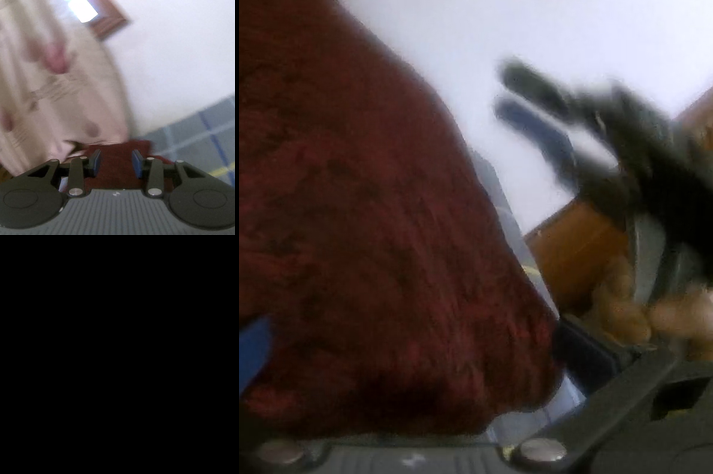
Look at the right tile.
If I'm looking through this camera, how far away is pixel (545, 37)? In metres, please. Round it. Return JSON. Answer: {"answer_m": 0.60}
Guess how far pixel (592, 6) is from the lens. In metres, please. Round it. Return JSON. Answer: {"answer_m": 0.59}
From where the camera is, is pixel (657, 387) the more distant one compared to pixel (602, 81)? Return JSON. Answer: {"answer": false}
Tell me the distance from the camera to pixel (590, 230). In metres, please. Round it. Return JSON. Answer: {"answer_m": 1.03}
What's the range from the camera to pixel (700, 36)? In metres, please. Round it. Return JSON. Answer: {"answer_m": 0.69}
